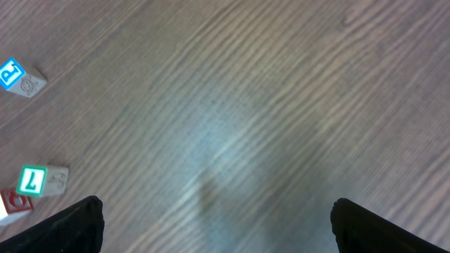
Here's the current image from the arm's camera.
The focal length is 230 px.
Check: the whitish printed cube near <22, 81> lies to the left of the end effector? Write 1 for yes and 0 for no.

1

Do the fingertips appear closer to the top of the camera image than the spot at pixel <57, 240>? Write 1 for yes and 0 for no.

1

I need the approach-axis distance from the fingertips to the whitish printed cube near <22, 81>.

0.188 m

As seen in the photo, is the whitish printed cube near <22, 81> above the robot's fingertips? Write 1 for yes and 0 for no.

1

